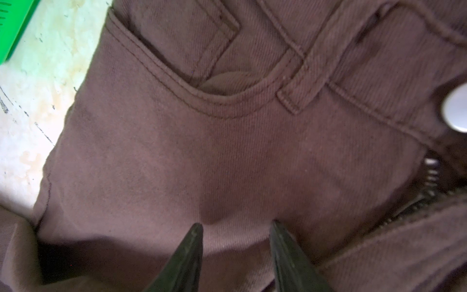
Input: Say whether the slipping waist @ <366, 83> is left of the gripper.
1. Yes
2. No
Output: 2. No
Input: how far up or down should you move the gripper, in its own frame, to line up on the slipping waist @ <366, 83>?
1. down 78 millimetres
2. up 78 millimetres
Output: 2. up 78 millimetres
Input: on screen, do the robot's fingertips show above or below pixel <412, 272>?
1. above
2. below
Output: 1. above
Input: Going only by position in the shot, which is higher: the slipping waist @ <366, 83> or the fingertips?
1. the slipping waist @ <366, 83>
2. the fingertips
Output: 1. the slipping waist @ <366, 83>
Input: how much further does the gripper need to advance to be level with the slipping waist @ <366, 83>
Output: 17 millimetres
